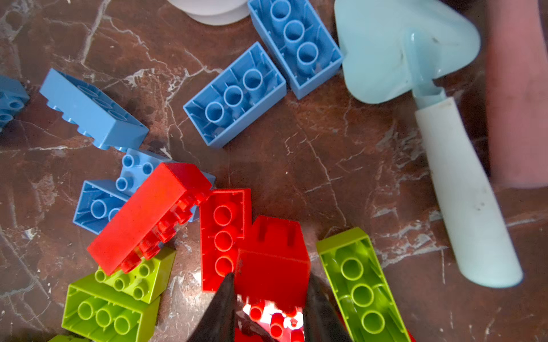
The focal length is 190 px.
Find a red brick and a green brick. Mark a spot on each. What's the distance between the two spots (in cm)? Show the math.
Red brick: pixel (271, 260), depth ≈ 8.2 cm
Green brick: pixel (360, 284), depth ≈ 11.7 cm
Gap across the image ≈ 6.2 cm
Depth gap = 11.7 - 8.2 = 3.5 cm
Straight-line distance = √(gap across the image² + depth gap²) = √(6.2² + 3.5²) = 7.1 cm
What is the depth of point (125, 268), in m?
0.106
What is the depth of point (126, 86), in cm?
16.3
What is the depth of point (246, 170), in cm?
14.9
